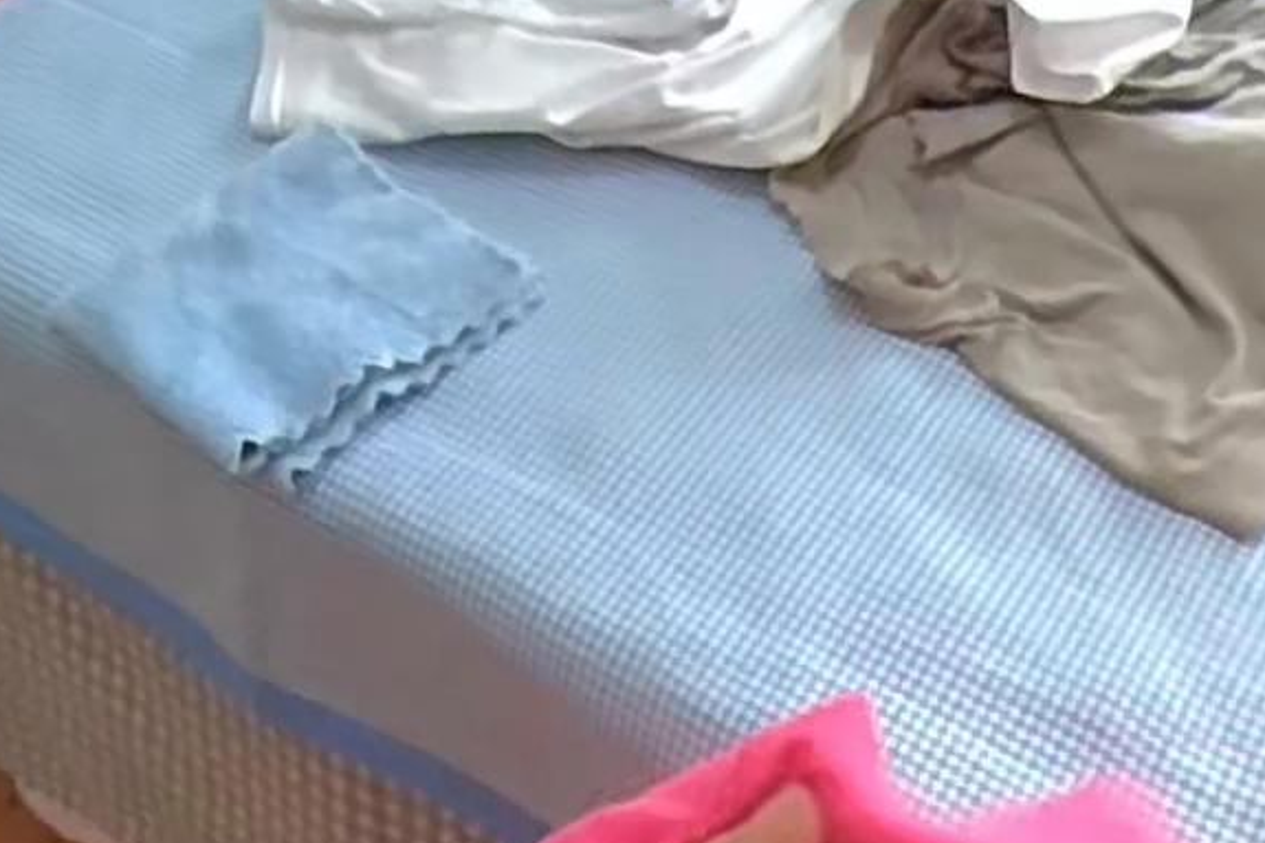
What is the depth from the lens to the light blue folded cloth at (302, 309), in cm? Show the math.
Opposite edges: (161, 416), (433, 200)
Real size across the view ~ 13.8 cm
Size in pixels = sqrt((433 - 161)**2 + (416 - 200)**2) = 347 px
Focal length ~ 1630 px
Depth = focal length * real size / size in pixels = 1630 * 13.8 / 347 = 64.8 cm
